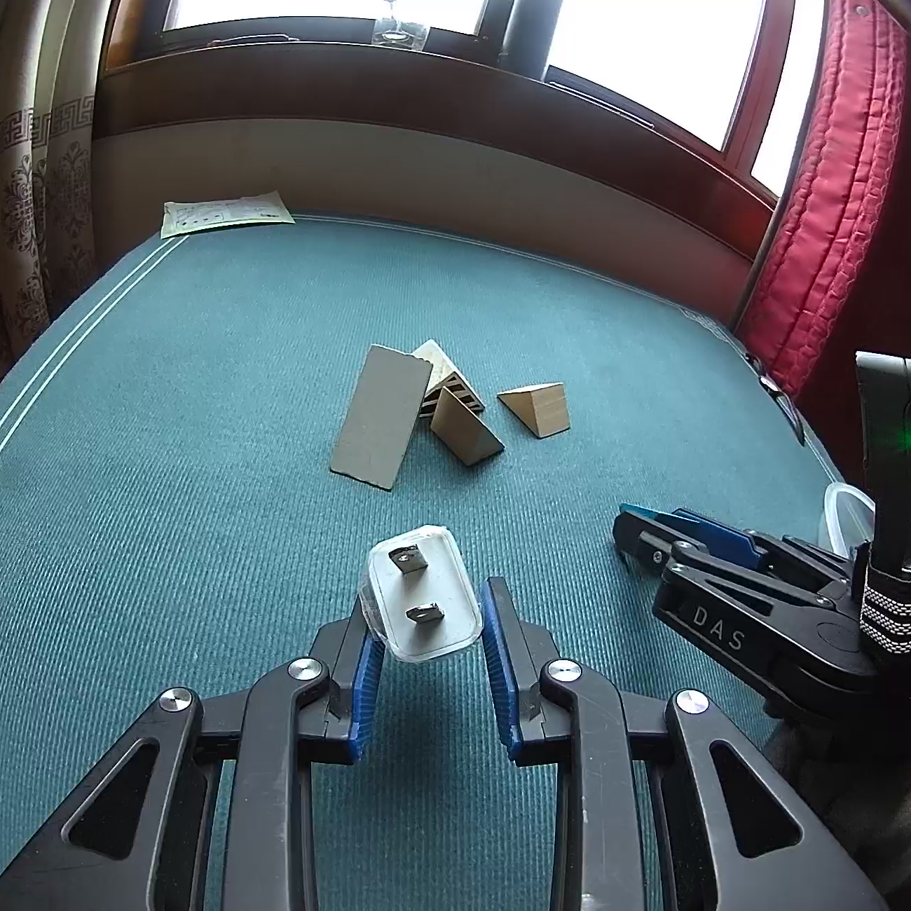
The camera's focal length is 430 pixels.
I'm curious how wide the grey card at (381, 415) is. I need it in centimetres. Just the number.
2.9
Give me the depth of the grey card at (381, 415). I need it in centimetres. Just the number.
18.5
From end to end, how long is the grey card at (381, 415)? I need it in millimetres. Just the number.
59
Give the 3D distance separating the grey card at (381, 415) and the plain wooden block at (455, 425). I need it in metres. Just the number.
0.038
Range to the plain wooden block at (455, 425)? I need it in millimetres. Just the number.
202
